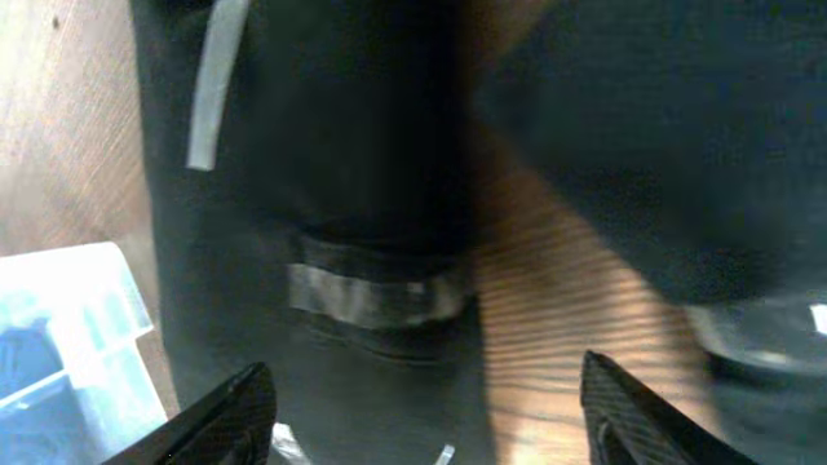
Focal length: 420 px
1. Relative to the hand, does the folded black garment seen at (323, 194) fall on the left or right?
left
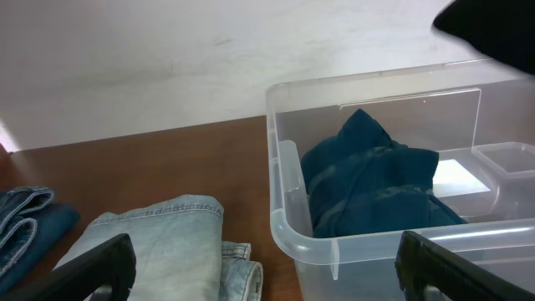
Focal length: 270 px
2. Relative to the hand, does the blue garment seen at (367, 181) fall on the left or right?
right
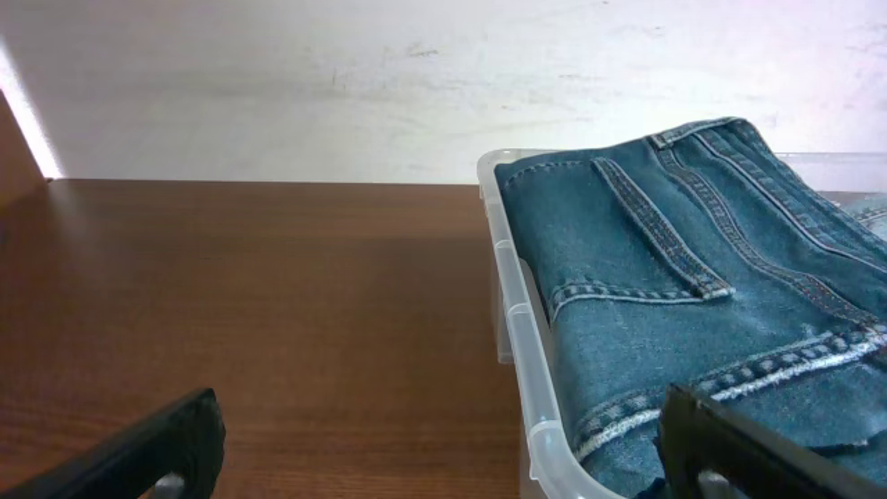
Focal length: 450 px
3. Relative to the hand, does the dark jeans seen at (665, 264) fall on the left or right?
right
